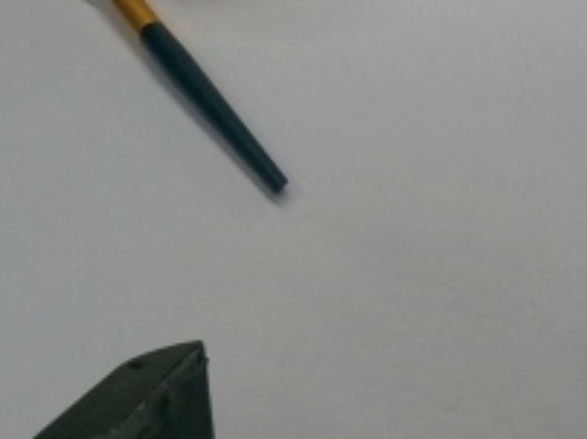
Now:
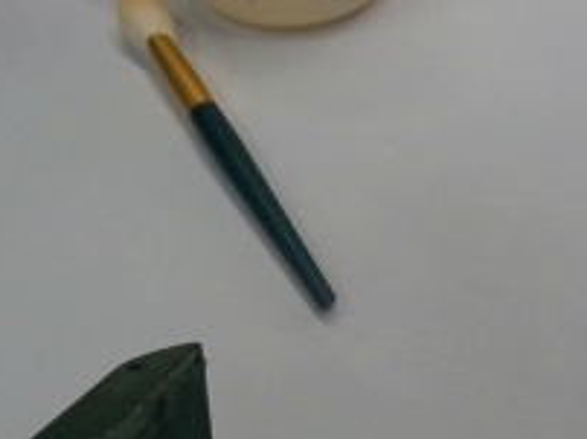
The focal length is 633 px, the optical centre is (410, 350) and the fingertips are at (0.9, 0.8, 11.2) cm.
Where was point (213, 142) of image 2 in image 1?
[163, 56]
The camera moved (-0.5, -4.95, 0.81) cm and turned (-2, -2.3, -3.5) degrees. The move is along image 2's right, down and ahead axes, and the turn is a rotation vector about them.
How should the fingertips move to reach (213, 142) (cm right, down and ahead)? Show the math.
Same point in image 1: (163, 56)
Lens distortion: small
Without the rotation = (163, 56) rotated by (2, 2.3, 3.5) degrees = (207, 19)
Shift in y = 19 - 142 = -123 px
Pixels from centre = 19 - 350 = -331 px
Depth = (focal length * move down - pixels from centre * move ahead) / shift = (633 * (-4.95) - (-331) * 0.81) / (-123) = (-3133.35 - (-268.11)) / (-123) = -2865.24 / (-123) = 23.3 cm
Right of the camera = (x - centre x) * depth / focal length = (213 - 410) * 23.3 / 633 = -7.3 cm
Down from the camera = (y - centre y) * depth / focal length = (142 - 350) * 23.3 / 633 = -7.7 cm
From the fingertips = (right, down, depth) - fingertips = (-7.3, -7.7, 23.3) - (0.9, 0.8, 11.2) = (-8.2, -8.5, 12.1) cm
Is that point where the fingertips would close? no
